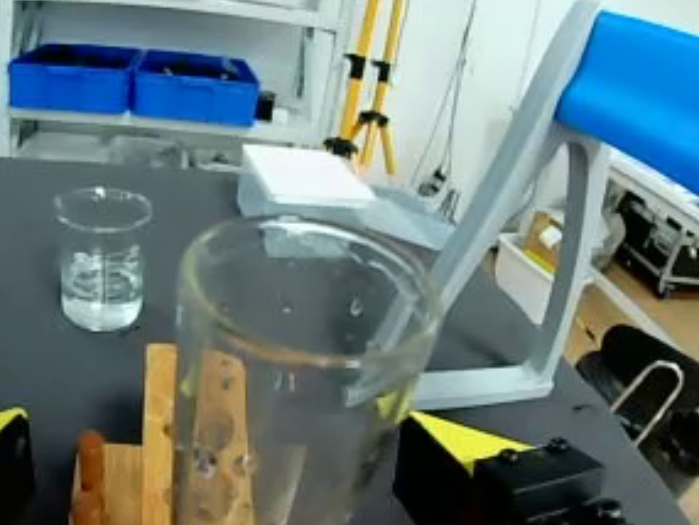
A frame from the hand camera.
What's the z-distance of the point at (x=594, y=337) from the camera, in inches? 85
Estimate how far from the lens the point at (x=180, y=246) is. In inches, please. 18
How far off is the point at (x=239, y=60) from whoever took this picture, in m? 2.00
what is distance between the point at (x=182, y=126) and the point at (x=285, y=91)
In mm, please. 726
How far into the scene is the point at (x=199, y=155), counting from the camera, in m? 2.09
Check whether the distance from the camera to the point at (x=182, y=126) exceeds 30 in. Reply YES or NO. YES.
